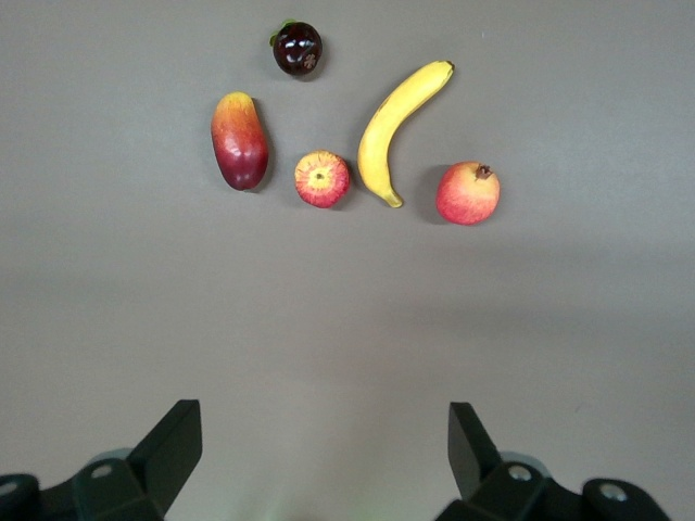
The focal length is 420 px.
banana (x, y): (378, 132)
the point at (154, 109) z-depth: 0.566 m
